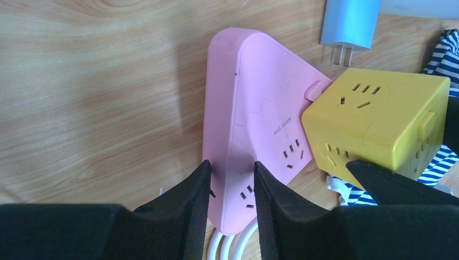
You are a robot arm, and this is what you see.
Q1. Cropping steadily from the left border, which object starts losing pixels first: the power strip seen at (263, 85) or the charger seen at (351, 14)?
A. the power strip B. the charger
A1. A

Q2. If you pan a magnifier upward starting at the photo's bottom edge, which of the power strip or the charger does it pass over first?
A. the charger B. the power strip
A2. B

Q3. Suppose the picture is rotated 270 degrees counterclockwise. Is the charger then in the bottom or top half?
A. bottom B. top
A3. A

